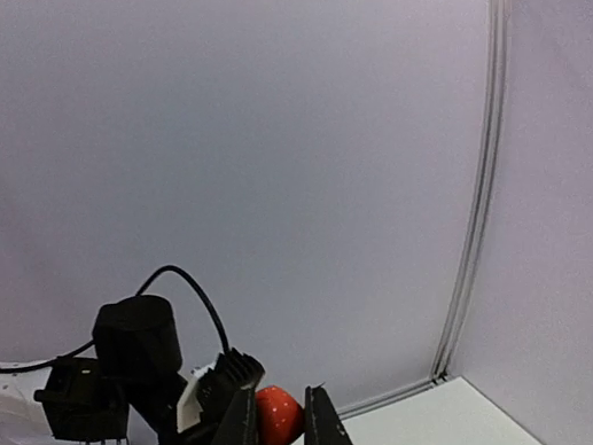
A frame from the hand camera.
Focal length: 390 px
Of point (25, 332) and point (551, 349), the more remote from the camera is point (551, 349).
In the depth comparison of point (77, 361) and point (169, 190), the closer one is point (77, 361).
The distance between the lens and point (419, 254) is 740 millimeters.
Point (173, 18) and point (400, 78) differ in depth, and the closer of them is point (173, 18).
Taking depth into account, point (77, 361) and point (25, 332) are 248 millimeters apart.
